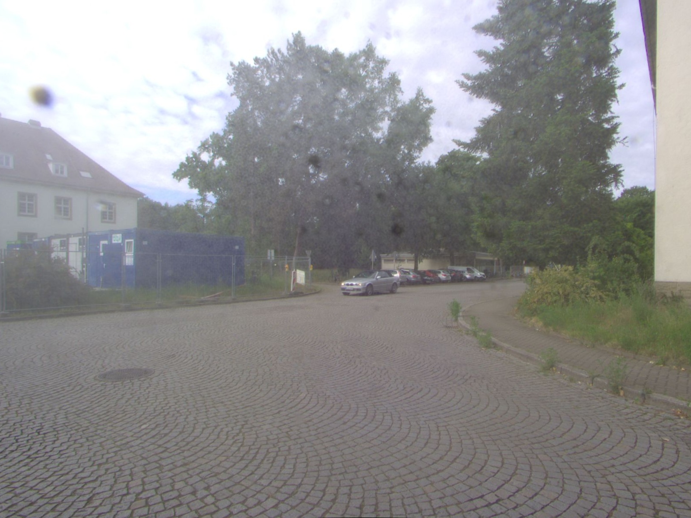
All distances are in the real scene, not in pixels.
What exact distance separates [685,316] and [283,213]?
110 ft

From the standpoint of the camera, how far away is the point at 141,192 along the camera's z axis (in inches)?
1987

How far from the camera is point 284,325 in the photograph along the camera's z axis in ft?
36.9

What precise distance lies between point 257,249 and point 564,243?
121ft

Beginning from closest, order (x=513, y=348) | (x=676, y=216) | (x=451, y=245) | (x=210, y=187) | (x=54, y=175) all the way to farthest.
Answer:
(x=513, y=348), (x=676, y=216), (x=54, y=175), (x=451, y=245), (x=210, y=187)

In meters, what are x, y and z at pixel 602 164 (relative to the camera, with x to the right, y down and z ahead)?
(10.27, -3.63, 16.58)

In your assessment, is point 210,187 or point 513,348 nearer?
point 513,348

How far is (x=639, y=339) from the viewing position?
7187mm

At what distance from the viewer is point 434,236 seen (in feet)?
169

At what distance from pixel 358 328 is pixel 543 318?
4637mm

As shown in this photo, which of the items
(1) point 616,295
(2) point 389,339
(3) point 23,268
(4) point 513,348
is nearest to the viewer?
(4) point 513,348

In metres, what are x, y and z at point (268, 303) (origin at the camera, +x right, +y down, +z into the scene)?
(-3.28, 1.85, 18.34)

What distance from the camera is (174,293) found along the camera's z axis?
19364mm

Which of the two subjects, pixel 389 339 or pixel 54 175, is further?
pixel 54 175

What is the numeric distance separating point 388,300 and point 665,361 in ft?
45.9

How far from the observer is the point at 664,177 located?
529 inches

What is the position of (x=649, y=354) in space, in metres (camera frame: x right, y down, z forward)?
(5.07, 1.53, 6.83)

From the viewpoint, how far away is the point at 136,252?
63.5 feet

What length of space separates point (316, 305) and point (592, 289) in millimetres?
9788

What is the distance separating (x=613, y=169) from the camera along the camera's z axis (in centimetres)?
1773

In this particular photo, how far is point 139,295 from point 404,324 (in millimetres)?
12225

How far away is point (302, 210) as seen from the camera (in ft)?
140

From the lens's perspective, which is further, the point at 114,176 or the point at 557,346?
the point at 114,176
